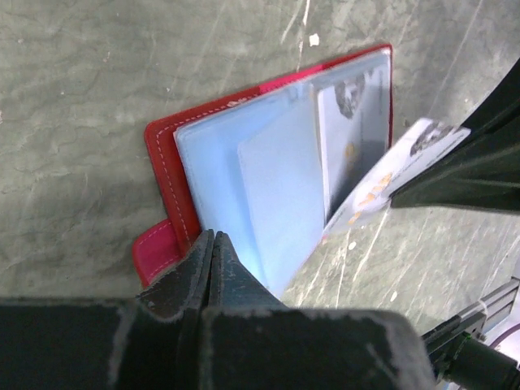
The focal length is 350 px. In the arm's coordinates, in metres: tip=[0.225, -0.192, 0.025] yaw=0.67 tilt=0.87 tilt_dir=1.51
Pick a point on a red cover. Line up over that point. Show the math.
Red cover: pixel (163, 244)
Going straight down, the gripper lands at: (194, 227)
Offset right in the picture ≈ -0.017 m
Offset up in the picture ≈ -0.004 m
Picture right, in the arm's axes = (cos(yaw), sin(yaw)) = (cos(0.67), sin(0.67)) = (0.784, 0.621)
Picture up, in the arm's axes = (-sin(yaw), cos(yaw)) = (-0.621, 0.784)
Move = offset right * picture right + offset up * picture up = -0.017 * (0.784, 0.621) + (-0.004) * (-0.621, 0.784) = (-0.011, -0.014) m
Goal = tip + move = (0.225, -0.192) + (-0.011, -0.014) = (0.214, -0.206) m
Length of the move = sqrt((-0.011)^2 + (-0.014)^2) = 0.018 m
Lined up before moving (within 0.02 m)? 0.018 < 0.02, so yes
